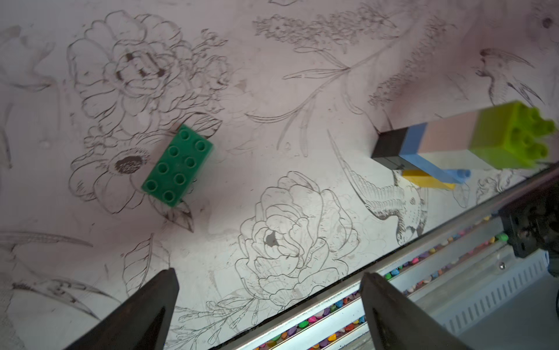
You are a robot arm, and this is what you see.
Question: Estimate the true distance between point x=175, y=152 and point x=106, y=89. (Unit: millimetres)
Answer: 85 millimetres

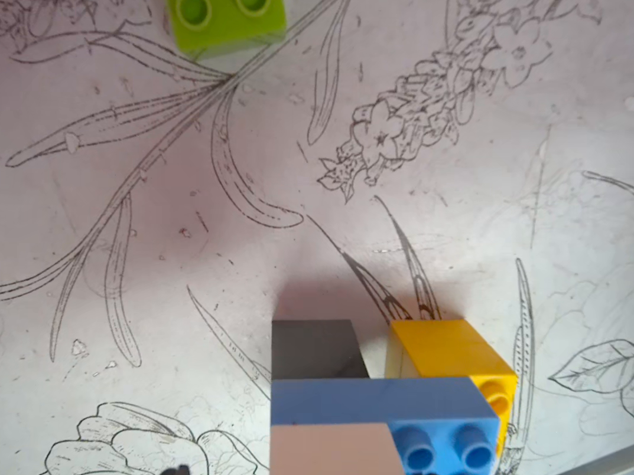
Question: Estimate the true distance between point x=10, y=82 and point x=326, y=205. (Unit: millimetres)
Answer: 110 millimetres

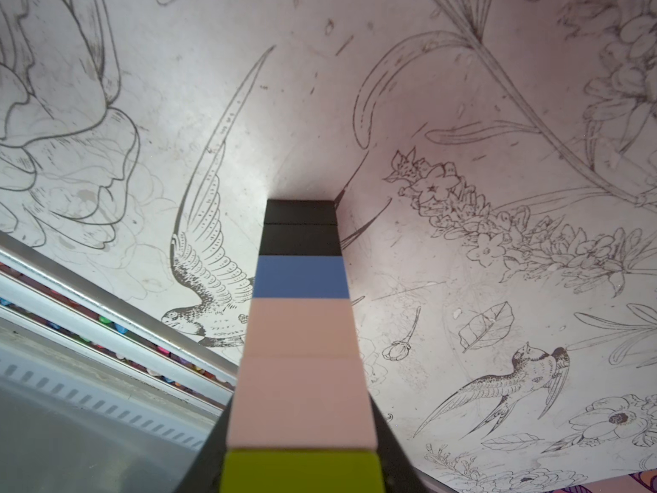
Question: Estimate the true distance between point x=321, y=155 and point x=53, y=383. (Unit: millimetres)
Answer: 258 millimetres

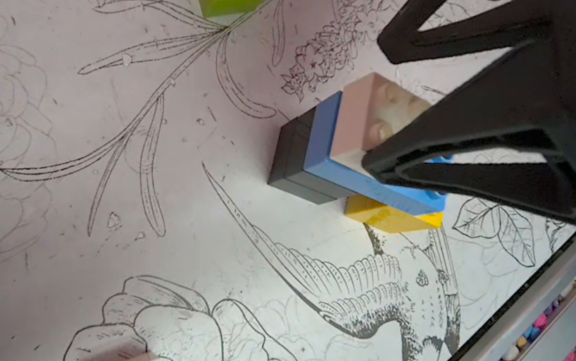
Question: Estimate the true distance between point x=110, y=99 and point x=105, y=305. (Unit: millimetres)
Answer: 90 millimetres

